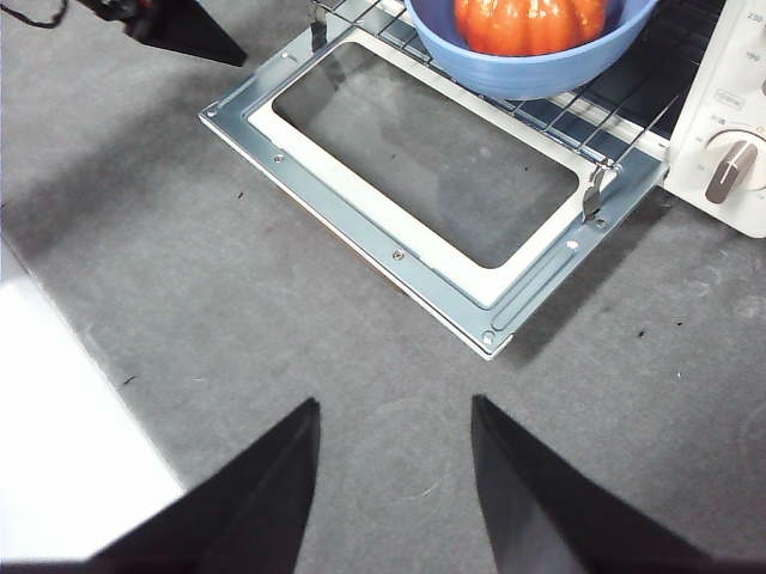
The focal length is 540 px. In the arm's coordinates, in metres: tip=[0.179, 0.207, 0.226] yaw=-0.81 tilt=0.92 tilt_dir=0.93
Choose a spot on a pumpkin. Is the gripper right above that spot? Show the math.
Pumpkin: at (527, 20)
Going straight down, the gripper lands at: (469, 524)
Offset right in the picture: about 0.054 m
Offset up in the picture: about 0.225 m
Picture right, in the arm's axes = (cos(yaw), sin(yaw)) = (cos(-0.81), sin(-0.81)) = (0.689, -0.724)
Picture up, in the arm's axes = (-sin(yaw), cos(yaw)) = (0.724, 0.689)
Move = offset right * picture right + offset up * picture up = 0.054 * (0.689, -0.724) + 0.225 * (0.724, 0.689) = (0.200, 0.116) m
Goal = tip + move = (0.179, 0.207) + (0.200, 0.116) = (0.379, 0.323) m
Length of the move = sqrt(0.200^2 + 0.116^2) = 0.231 m
Lined up (within 0.02 m)? 0.231 >= 0.02, so no
